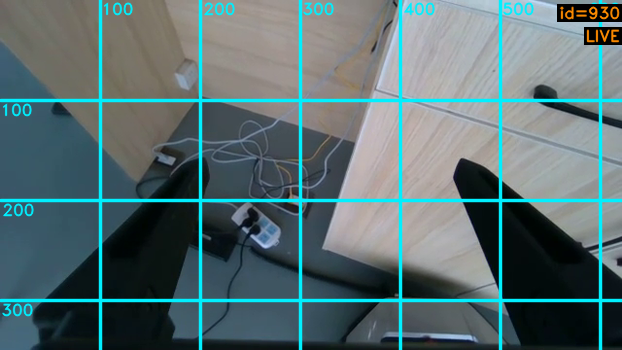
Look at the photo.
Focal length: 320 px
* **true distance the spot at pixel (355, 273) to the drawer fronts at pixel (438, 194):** 51.9 cm.
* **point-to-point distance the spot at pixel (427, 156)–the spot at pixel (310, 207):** 63.8 cm.
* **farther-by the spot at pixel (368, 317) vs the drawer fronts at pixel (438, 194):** 24.2 cm.
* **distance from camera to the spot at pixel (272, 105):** 115.7 cm.
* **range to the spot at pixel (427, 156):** 47.6 cm.
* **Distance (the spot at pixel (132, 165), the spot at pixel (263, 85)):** 49.8 cm.
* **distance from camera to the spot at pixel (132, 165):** 102.9 cm.
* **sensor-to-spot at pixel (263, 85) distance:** 108.6 cm.
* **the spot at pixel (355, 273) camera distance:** 98.8 cm.
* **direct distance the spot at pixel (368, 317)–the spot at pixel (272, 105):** 75.9 cm.
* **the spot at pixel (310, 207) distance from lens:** 107.6 cm.
